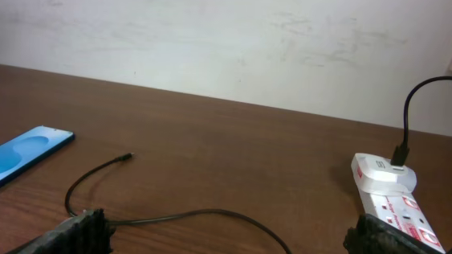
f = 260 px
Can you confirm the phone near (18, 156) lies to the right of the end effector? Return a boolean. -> false
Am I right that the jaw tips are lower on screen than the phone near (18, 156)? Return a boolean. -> True.
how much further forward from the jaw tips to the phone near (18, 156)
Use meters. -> That'd be 0.244m.
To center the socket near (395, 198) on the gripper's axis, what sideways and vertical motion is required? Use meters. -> Move 0.209m to the right and 0.148m down.
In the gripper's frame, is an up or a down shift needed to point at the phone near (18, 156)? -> Move down.
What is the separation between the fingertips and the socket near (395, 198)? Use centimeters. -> It's 32.3cm.
